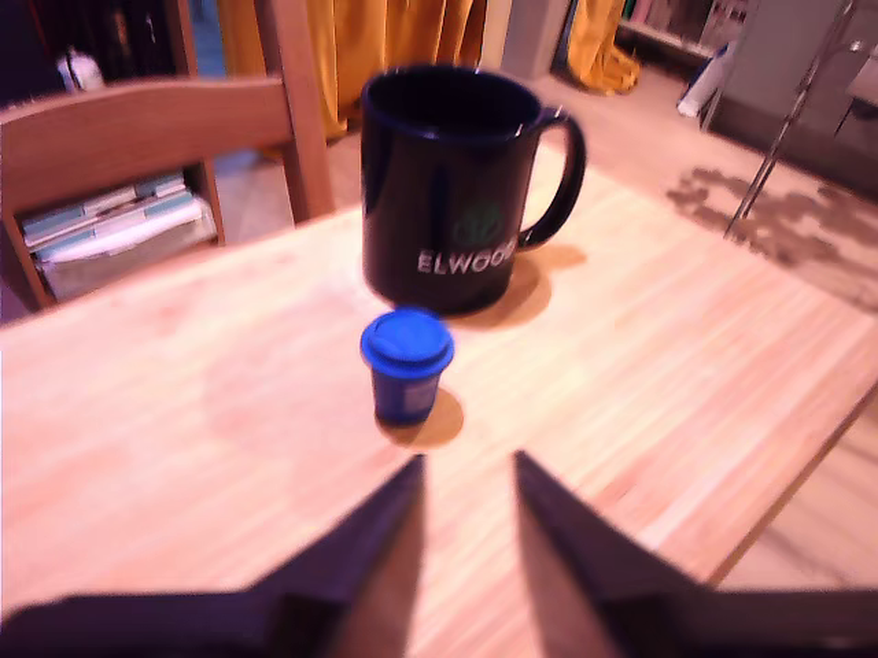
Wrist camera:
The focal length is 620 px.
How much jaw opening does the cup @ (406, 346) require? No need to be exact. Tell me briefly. The cup @ (406, 346): about 3 cm.
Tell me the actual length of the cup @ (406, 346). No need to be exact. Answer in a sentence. I make the cup @ (406, 346) about 5 cm.
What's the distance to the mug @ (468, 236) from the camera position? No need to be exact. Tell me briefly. About 28 cm from the camera.
